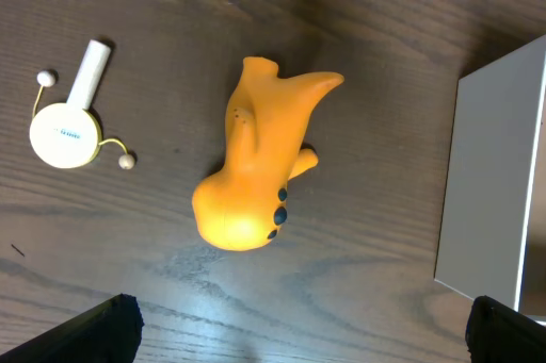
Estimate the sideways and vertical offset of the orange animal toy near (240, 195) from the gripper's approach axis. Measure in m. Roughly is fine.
Left by 0.04 metres, down by 0.03 metres.
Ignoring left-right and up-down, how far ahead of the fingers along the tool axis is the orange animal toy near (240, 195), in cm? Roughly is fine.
14 centimetres.
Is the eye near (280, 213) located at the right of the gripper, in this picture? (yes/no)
No.
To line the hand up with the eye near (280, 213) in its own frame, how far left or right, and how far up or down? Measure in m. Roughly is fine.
Left by 0.01 metres, down by 0.05 metres.
